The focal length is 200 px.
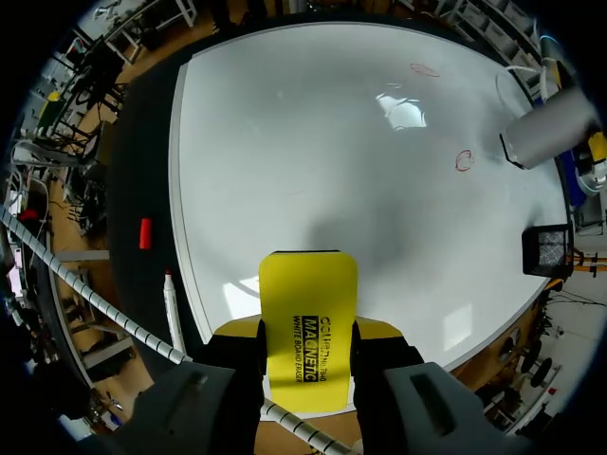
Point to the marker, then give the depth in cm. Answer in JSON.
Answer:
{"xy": [174, 309], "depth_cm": 18.2}

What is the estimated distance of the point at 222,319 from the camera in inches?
7.21

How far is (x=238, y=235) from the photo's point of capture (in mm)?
187

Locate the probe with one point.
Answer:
[549, 127]

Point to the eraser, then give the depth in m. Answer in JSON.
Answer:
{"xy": [309, 327], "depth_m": 0.088}

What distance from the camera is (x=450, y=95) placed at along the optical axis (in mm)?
192

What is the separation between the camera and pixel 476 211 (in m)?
0.18

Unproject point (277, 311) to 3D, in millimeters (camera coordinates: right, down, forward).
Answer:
(-15, 38, 90)

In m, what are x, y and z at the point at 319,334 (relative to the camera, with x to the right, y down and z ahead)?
(0.005, 0.050, 0.088)

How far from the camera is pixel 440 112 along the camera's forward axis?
0.19 metres

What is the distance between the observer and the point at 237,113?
19.4 cm

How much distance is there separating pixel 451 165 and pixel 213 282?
0.990 feet

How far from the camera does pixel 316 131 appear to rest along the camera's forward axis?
19.1 cm

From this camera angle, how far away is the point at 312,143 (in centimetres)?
19.0

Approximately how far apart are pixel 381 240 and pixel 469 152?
0.19 metres

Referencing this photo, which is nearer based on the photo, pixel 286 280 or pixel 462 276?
pixel 286 280

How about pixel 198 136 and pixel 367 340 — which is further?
pixel 198 136

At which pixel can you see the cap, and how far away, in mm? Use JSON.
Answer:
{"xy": [146, 234], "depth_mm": 186}

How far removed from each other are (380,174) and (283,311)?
161 mm

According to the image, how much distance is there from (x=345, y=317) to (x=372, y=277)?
102mm
